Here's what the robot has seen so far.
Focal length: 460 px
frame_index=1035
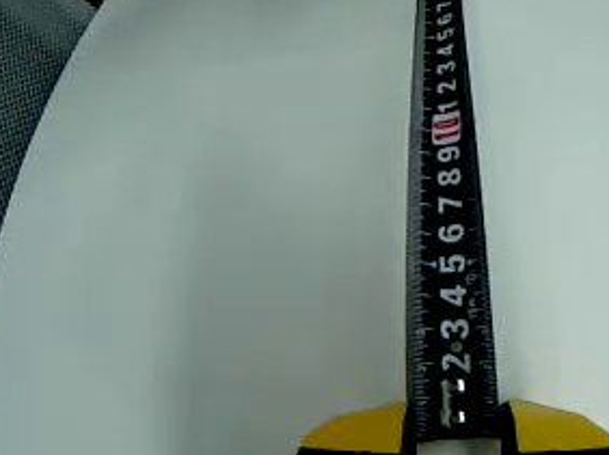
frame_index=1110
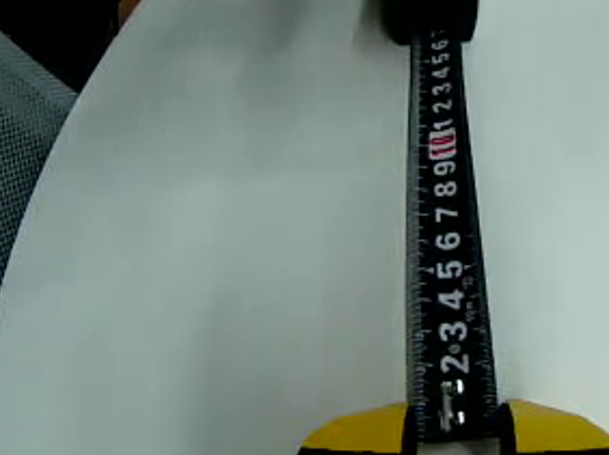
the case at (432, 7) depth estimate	7.1 inches
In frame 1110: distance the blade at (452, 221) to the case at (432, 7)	4.1 inches
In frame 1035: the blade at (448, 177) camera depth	5.6 inches
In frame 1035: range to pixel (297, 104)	7.6 inches
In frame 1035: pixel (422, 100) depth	6.4 inches
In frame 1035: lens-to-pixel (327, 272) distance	6.2 inches
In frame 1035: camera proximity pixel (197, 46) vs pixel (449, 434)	Pixel (449, 434)
